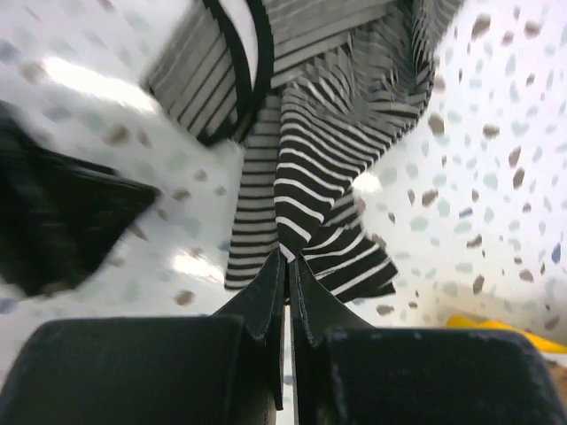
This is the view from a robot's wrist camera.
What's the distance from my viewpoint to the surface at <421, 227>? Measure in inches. approximately 13.6 inches
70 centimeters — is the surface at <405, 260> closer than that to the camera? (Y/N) Y
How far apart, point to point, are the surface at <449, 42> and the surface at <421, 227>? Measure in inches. approximately 7.0 inches
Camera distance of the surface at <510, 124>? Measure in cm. approximately 35.2 centimeters
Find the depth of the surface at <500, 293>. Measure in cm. approximately 37.7 centimeters
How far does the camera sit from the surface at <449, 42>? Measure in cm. approximately 32.6 centimeters
